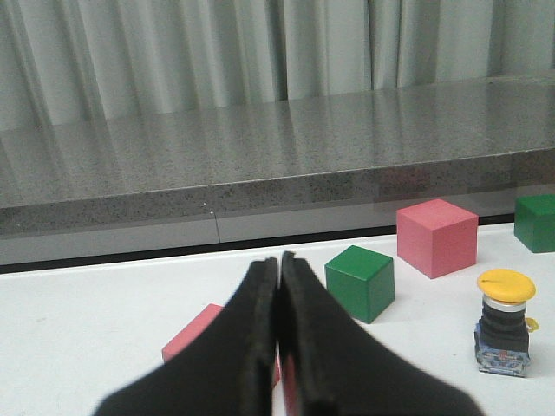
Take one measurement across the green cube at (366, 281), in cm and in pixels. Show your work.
Actual size ≈ 6.9 cm
Edges: (339, 254), (390, 304)
Size in pixels = √((390 − 339)² + (304 − 254)²) = 71 px
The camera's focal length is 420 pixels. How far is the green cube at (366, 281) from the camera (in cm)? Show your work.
Depth = focal length × actual size / size in pixels = 420 × 6.9 / 71 = 40.8 cm
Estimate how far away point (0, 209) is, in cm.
55.4
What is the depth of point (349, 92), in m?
1.104
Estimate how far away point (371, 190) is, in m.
0.536
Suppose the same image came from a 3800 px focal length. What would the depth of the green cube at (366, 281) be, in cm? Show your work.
Depth = focal length × actual size / size in pixels = 3800 × 6.9 / 71 = 369.3 cm
